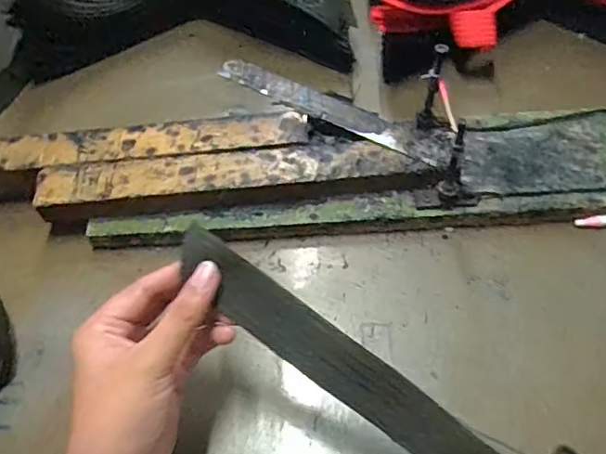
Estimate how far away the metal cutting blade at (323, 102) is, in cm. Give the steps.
Edges: (219, 71), (402, 146)
Actual size ≈ 16.7 cm
Size in pixels = sqrt((402 - 219)^2 + (146 - 71)^2) = 198 px
Focal length ≈ 540 px
Distance from the camera = focal length * actual size / size in pixels = 540 * 16.7 / 198 = 45.5 cm
